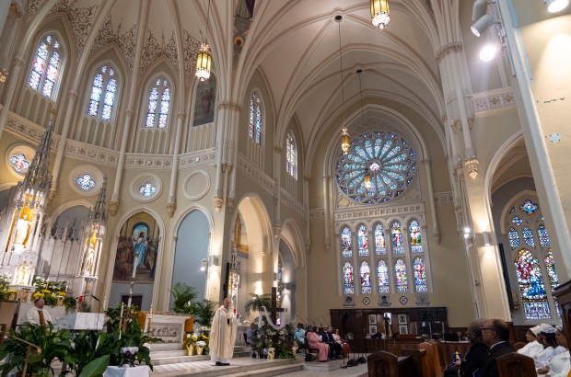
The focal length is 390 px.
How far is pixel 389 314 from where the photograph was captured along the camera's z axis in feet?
65.5

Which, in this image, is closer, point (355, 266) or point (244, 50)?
point (244, 50)

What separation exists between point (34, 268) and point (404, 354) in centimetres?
1040

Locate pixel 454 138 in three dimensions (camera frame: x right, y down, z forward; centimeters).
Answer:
(526, -156, 1205)

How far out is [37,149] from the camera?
12.3 metres

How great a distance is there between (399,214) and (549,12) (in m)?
17.7

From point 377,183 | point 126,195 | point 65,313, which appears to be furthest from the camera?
point 377,183

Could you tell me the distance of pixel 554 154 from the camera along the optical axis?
3994 millimetres

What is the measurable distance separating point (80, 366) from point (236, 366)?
551 centimetres

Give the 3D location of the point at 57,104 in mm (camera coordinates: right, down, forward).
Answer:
(-8470, -3131, 14391)

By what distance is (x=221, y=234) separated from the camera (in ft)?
47.3

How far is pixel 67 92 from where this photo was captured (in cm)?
1492

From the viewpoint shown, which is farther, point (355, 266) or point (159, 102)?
point (355, 266)

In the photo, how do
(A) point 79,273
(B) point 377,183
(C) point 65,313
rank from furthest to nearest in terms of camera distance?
(B) point 377,183
(A) point 79,273
(C) point 65,313

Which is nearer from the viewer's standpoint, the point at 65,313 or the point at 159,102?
the point at 65,313

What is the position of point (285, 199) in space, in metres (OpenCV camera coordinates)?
(0.02, 0.61, 20.41)

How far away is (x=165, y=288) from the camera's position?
1446cm

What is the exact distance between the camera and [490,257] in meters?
10.5

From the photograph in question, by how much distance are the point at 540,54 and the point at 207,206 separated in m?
12.5

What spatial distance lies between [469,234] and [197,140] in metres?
11.1

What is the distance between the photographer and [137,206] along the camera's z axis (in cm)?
1538

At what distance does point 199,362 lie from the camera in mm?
10305

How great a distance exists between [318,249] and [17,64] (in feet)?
53.9
